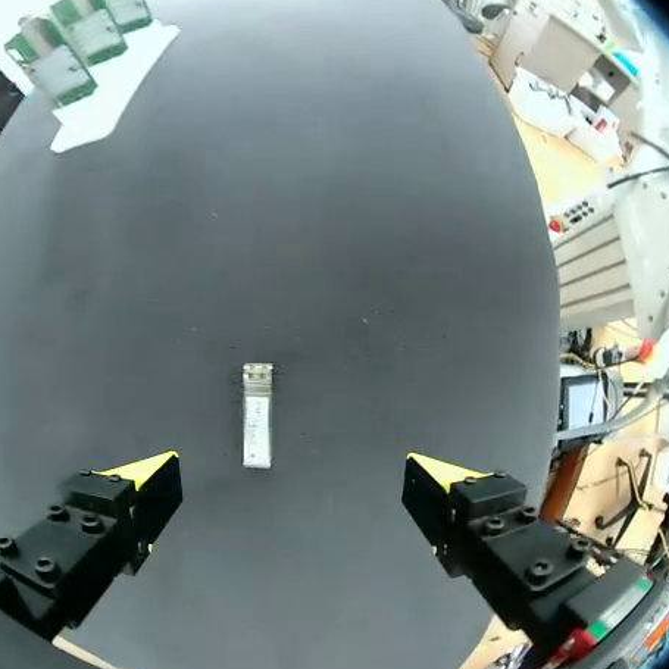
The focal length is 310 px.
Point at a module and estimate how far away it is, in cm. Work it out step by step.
Pixel: (255, 415)
Opposite edges: (258, 363), (258, 468)
Apparent size = 468 - 363 = 105 px
Actual size ≈ 5.6 cm
Depth = focal length * actual size / apparent size = 310 * 5.6 / 105 = 16.5 cm
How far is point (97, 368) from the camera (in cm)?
17.1
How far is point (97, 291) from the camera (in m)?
0.178
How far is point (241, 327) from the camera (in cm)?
16.9
